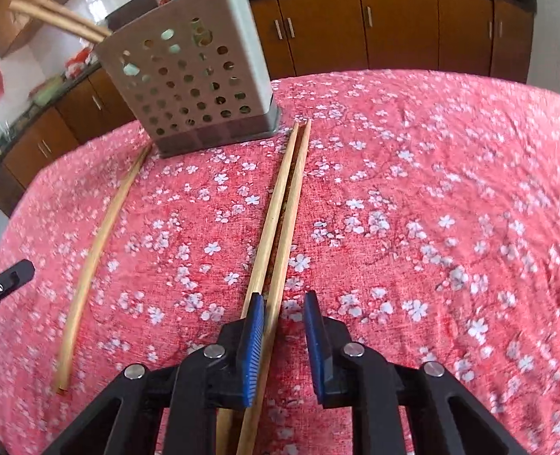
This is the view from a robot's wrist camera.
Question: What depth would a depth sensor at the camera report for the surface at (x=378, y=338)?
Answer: 11.0 cm

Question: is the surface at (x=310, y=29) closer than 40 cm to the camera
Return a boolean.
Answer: False

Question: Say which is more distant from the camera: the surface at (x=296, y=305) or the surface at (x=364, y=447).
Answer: The surface at (x=296, y=305)

